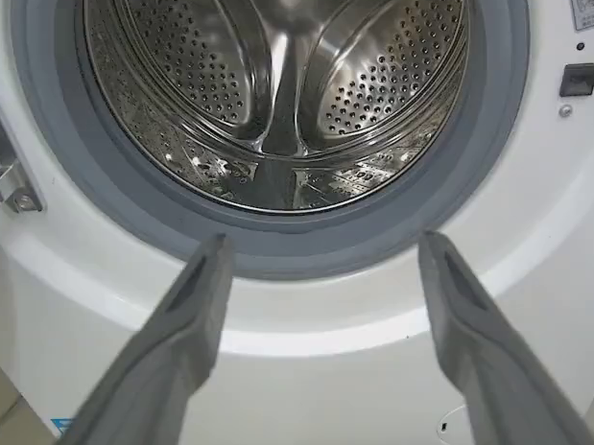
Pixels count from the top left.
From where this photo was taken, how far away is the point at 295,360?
45.5 centimetres
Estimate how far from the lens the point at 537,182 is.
34.6 centimetres
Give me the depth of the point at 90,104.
38.6 centimetres
